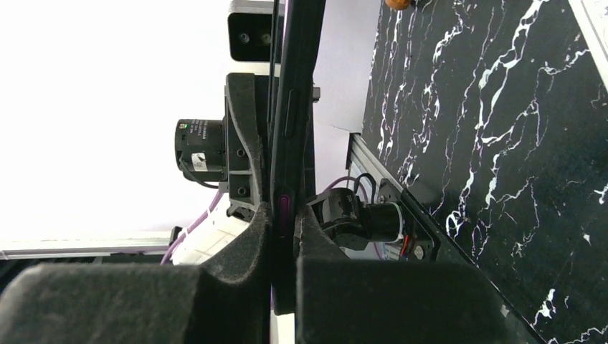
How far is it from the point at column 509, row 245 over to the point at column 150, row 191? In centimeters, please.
73.9 cm.
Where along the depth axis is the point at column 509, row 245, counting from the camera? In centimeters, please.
29.0 cm.
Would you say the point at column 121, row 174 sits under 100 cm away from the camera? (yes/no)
Yes.
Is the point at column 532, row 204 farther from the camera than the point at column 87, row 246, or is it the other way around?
The point at column 87, row 246.
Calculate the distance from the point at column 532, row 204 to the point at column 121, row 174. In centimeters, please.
78.4 cm.
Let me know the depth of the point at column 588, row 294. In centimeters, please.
22.1 cm.
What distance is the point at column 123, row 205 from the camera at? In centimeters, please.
76.6 cm.
